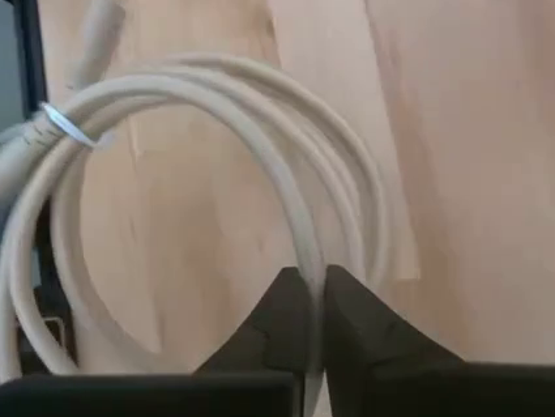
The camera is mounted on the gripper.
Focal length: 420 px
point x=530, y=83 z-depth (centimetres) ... 18.2
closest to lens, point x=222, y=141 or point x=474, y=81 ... point x=474, y=81
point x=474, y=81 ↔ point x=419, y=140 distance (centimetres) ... 3.4
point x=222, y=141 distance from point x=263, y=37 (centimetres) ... 5.8
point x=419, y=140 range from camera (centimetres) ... 19.3
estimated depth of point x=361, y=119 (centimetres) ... 20.2
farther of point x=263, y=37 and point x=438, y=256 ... point x=263, y=37
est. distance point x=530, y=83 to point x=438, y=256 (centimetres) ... 8.4
